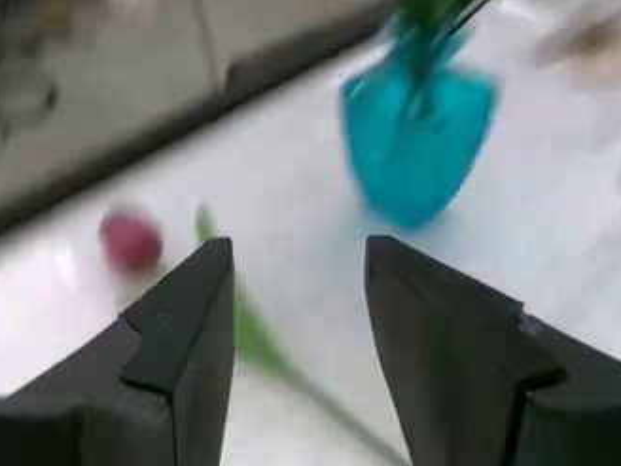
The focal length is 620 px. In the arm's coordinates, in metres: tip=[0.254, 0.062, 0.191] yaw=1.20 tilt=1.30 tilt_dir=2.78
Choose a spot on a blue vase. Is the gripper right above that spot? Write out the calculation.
Blue vase: pixel (419, 141)
Spot straight below the gripper: below the picture
Offset right in the picture ≈ 0.088 m
Offset up in the picture ≈ 0.215 m
Picture right, in the arm's axes = (cos(yaw), sin(yaw)) = (cos(1.20), sin(1.20)) = (0.362, 0.932)
Picture up, in the arm's axes = (-sin(yaw), cos(yaw)) = (-0.932, 0.362)
Move = offset right * picture right + offset up * picture up = 0.088 * (0.362, 0.932) + 0.215 * (-0.932, 0.362) = (-0.169, 0.160) m
Goal = tip + move = (0.254, 0.062) + (-0.169, 0.160) = (0.085, 0.222) m
Length of the move = sqrt((-0.169)^2 + 0.160^2) = 0.233 m
Lined up (within 0.02 m)? 0.233 >= 0.02, so no
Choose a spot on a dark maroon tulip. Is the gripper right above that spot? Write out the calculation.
Dark maroon tulip: pixel (131, 241)
Spot straight below the gripper: below the picture
Offset right in the picture ≈ -0.082 m
Offset up in the picture ≈ 0.194 m
Picture right, in the arm's axes = (cos(yaw), sin(yaw)) = (cos(1.20), sin(1.20)) = (0.362, 0.932)
Picture up, in the arm's axes = (-sin(yaw), cos(yaw)) = (-0.932, 0.362)
Move = offset right * picture right + offset up * picture up = -0.082 * (0.362, 0.932) + 0.194 * (-0.932, 0.362) = (-0.210, -0.006) m
Goal = tip + move = (0.254, 0.062) + (-0.210, -0.006) = (0.044, 0.056) m
Length of the move = sqrt((-0.210)^2 + (-0.006)^2) = 0.210 m
Lined up (within 0.02 m)? 0.210 >= 0.02, so no
